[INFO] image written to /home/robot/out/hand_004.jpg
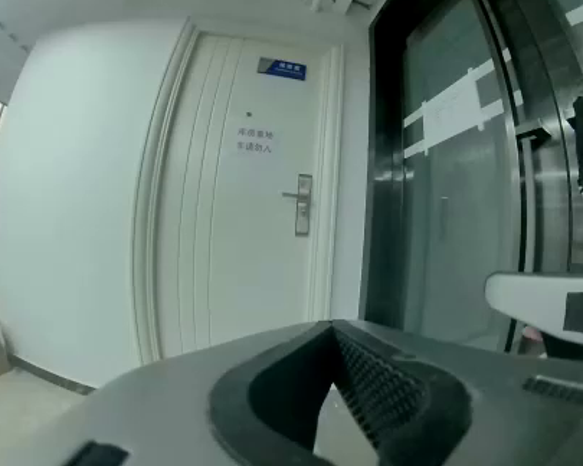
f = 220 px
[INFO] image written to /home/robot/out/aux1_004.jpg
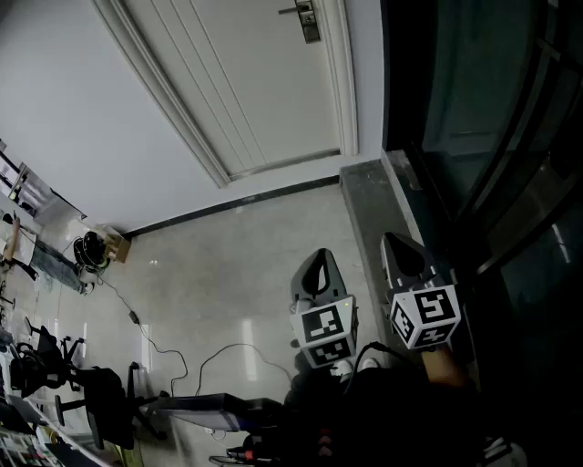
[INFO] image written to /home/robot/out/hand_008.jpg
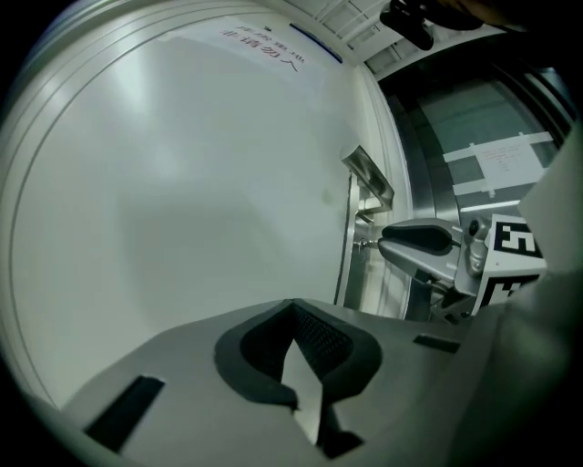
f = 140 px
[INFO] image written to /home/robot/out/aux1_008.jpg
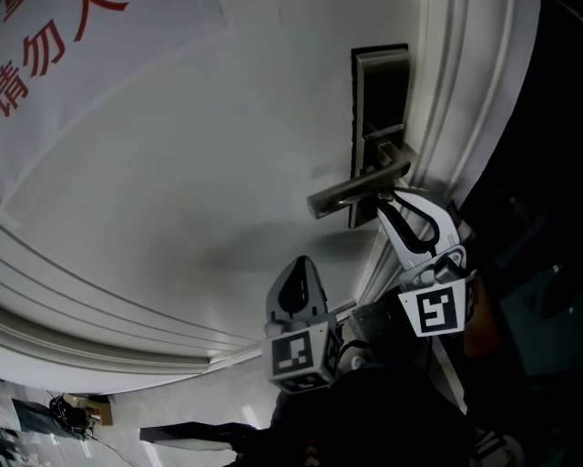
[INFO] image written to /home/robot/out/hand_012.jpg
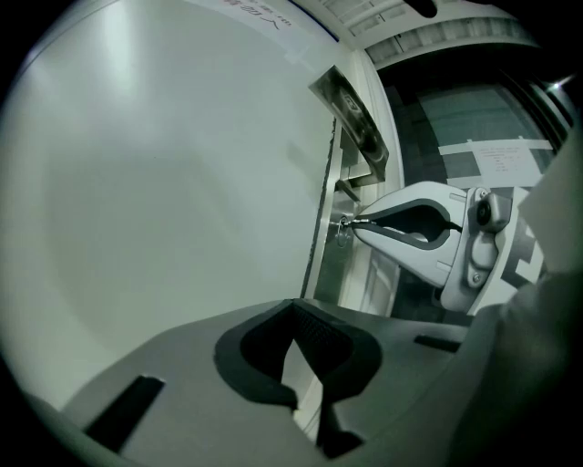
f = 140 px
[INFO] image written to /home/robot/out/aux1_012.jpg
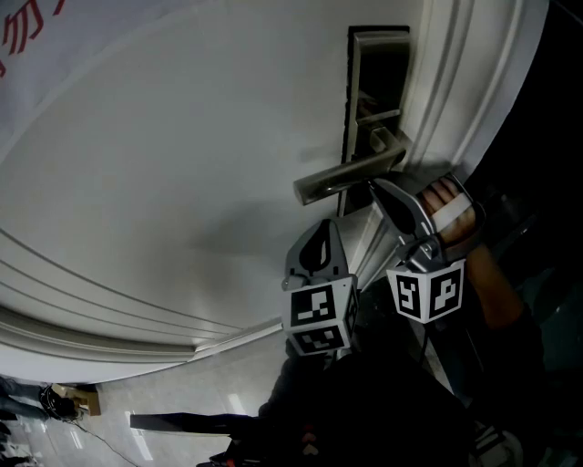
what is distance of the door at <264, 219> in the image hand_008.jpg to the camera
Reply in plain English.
From the lens, the door at <264, 219> in the image hand_008.jpg is about 137 mm away.
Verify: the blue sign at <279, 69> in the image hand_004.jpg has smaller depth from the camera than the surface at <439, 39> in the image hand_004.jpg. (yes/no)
No
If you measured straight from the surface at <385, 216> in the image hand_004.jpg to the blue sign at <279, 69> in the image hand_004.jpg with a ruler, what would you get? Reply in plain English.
The Euclidean distance from the surface at <385, 216> in the image hand_004.jpg to the blue sign at <279, 69> in the image hand_004.jpg measures 1093 mm.
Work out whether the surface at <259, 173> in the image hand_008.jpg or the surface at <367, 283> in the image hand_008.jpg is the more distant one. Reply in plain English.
Of the two, the surface at <259, 173> in the image hand_008.jpg and the surface at <367, 283> in the image hand_008.jpg, the farther is the surface at <367, 283> in the image hand_008.jpg.
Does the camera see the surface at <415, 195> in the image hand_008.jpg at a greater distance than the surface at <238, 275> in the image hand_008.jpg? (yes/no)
Yes
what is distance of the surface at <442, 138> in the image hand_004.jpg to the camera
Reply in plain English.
Measured from the camera, the surface at <442, 138> in the image hand_004.jpg is 747 mm away.
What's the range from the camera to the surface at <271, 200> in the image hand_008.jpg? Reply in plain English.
Along the camera's viewing axis, the surface at <271, 200> in the image hand_008.jpg is 142 mm out.
